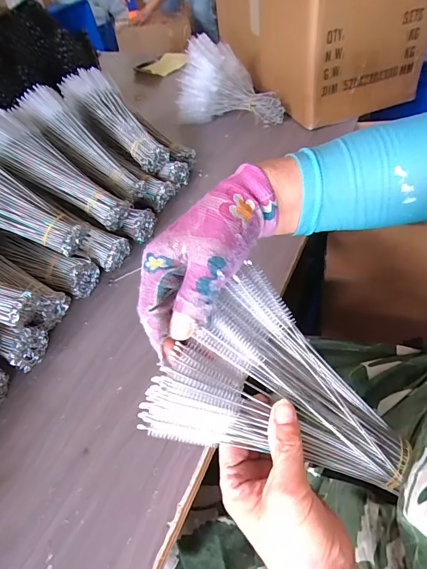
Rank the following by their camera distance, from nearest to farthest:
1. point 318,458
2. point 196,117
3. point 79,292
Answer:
point 318,458
point 79,292
point 196,117

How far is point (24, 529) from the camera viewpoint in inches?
11.91

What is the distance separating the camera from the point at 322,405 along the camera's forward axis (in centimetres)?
27.4

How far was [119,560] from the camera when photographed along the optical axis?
11.15 inches

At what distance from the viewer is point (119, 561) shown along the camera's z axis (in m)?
0.283

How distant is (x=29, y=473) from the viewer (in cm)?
33.2

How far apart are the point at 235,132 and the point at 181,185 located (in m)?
0.209

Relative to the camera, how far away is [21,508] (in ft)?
1.029

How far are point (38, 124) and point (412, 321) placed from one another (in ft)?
2.319

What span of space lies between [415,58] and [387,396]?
2.042 ft

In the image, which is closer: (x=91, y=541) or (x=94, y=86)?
(x=91, y=541)

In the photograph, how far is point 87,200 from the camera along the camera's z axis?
496 mm

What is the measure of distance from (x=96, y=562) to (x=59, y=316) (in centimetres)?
26.2

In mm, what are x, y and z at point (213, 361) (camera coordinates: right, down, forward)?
(0, 55, 258)

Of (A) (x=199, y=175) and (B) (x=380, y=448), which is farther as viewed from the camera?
(A) (x=199, y=175)

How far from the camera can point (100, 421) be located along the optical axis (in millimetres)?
359

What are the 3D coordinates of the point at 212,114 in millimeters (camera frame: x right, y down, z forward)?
(-2, -361, 767)

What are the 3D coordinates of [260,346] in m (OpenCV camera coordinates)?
(0.036, 0.047, 0.276)

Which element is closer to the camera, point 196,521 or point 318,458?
point 318,458

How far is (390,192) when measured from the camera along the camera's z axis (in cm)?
27.4

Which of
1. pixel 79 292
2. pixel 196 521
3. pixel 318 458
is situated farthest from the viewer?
pixel 79 292

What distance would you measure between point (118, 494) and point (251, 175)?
28.8 centimetres

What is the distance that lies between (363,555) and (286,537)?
112 millimetres
